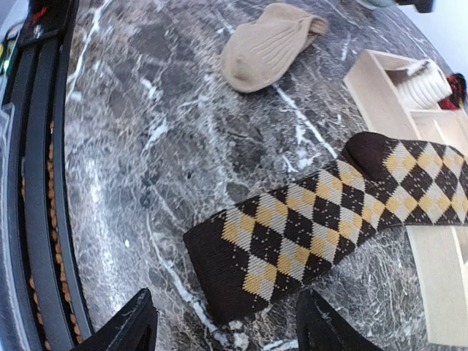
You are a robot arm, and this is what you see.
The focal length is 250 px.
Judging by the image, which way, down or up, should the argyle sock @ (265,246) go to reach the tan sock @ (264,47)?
Up

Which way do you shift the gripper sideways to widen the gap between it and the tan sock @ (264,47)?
Left

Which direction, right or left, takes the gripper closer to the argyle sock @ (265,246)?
Right

